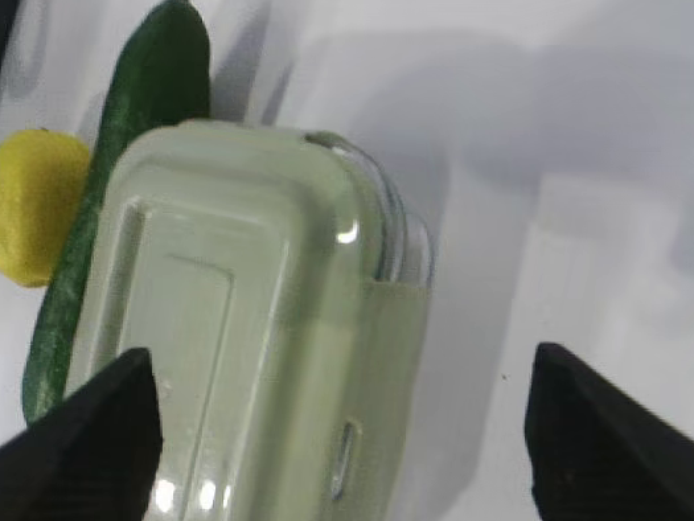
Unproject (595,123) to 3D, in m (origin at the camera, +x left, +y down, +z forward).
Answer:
(-0.064, -0.035, 0.167)

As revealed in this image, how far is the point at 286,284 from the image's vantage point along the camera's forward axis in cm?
14.5

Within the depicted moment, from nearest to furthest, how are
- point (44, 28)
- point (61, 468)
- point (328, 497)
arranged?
point (61, 468)
point (328, 497)
point (44, 28)

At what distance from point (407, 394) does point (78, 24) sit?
25.6cm

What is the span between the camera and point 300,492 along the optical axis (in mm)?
145

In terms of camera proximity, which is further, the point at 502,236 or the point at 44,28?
the point at 44,28

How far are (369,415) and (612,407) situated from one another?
0.231ft

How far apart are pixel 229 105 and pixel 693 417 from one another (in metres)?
0.187

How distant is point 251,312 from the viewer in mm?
153

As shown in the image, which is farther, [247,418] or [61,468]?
[247,418]

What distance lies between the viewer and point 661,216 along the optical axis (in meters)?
0.156

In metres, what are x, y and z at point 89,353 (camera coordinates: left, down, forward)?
(0.076, 0.027, 0.191)

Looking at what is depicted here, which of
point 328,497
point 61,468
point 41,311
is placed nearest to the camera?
point 61,468

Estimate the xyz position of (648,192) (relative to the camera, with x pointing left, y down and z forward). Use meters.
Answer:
(-0.073, -0.017, 0.158)

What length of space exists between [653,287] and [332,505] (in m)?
0.091

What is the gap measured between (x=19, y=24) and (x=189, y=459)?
303 millimetres

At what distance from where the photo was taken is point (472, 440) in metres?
0.179

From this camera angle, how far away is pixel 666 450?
3.29 inches

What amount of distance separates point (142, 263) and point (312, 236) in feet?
0.208

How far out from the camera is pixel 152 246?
178 mm

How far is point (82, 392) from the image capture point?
101 millimetres

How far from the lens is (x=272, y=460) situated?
0.489 ft
